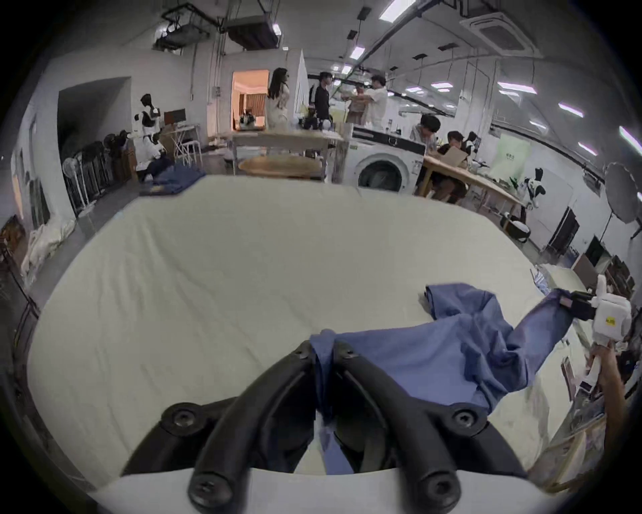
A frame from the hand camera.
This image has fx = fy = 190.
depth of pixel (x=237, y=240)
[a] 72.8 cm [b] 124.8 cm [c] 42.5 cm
[c]
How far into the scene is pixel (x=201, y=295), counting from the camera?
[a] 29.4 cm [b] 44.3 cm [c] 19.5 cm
[a]
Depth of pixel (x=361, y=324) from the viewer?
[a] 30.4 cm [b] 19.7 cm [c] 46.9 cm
[a]
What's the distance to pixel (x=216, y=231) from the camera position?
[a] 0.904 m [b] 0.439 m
[b]
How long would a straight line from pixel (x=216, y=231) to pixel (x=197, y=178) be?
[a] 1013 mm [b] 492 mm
[b]
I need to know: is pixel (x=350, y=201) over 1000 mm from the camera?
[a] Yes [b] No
[b]
